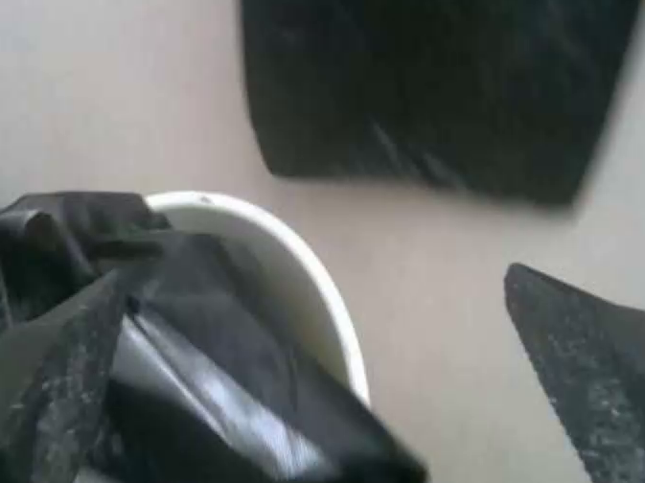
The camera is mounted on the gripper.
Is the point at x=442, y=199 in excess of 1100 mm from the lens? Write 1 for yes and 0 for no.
0
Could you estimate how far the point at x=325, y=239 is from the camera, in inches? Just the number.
20.1
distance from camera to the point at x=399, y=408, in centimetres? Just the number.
57.0
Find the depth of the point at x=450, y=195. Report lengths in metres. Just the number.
0.446
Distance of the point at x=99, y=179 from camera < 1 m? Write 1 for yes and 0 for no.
1
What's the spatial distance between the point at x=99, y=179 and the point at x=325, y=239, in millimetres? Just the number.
290
